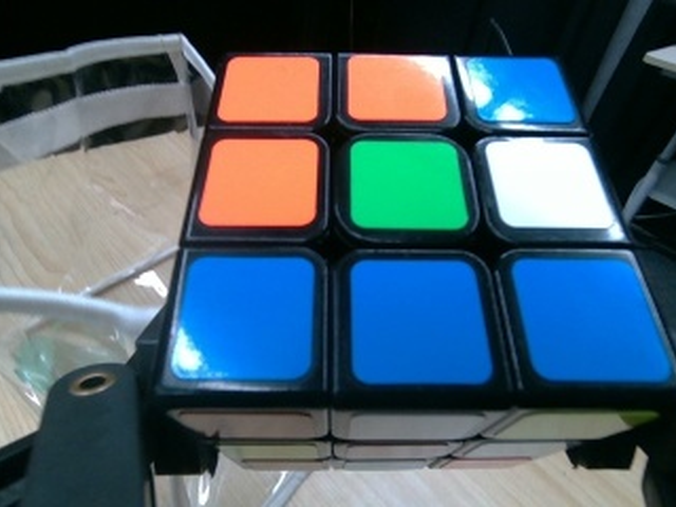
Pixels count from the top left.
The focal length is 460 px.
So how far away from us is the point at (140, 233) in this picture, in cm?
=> Looks like 47.1 centimetres.
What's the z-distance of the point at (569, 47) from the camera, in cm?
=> I'd estimate 185.1 centimetres.
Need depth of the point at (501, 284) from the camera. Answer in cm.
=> Maybe 6.7 centimetres.
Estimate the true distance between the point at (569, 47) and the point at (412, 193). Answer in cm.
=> Looks like 216.5 centimetres.
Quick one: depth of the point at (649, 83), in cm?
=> The camera is 166.7 centimetres from the point at (649, 83).
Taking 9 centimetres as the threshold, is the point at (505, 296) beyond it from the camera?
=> no
